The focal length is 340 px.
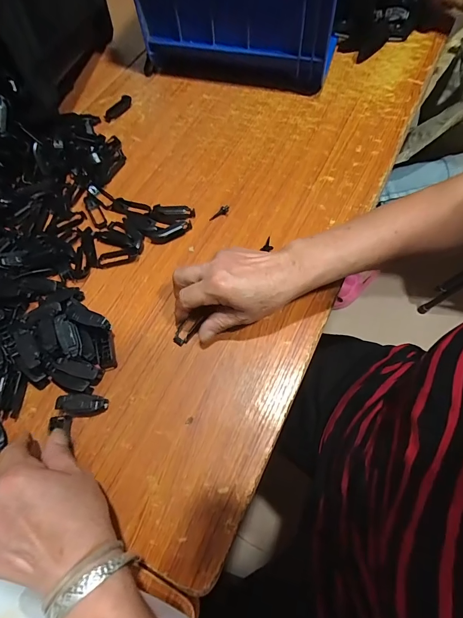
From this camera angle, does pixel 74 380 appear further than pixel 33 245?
No

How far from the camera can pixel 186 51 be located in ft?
1.802

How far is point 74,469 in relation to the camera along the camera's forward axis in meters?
0.280

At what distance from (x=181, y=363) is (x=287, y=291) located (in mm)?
140

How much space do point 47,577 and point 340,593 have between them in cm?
28.5

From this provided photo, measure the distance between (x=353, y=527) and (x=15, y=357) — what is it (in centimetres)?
38.1

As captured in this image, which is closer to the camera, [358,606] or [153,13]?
[358,606]

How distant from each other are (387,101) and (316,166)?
0.594 feet

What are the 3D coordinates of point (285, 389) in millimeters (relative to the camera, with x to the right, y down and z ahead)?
(56, 84, 358)

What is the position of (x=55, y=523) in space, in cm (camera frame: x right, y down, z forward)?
(-12.3, 15.0, 23.7)

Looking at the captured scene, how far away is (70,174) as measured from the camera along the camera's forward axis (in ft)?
1.641

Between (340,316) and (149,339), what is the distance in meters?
0.752

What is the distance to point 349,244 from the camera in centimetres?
33.5

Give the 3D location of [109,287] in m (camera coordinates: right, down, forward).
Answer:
(-0.151, -0.026, 0.423)

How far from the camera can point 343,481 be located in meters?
0.365

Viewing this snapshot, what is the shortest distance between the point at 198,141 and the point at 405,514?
527mm

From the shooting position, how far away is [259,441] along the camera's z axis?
0.335 meters

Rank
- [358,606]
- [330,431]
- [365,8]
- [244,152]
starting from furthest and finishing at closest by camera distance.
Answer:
1. [365,8]
2. [244,152]
3. [330,431]
4. [358,606]

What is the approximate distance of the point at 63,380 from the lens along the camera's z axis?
357 millimetres

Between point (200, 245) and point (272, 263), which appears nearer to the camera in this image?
point (272, 263)

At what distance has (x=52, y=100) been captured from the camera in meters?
0.483

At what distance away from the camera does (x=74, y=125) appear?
519 mm

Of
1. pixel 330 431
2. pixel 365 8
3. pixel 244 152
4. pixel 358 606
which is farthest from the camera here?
pixel 365 8
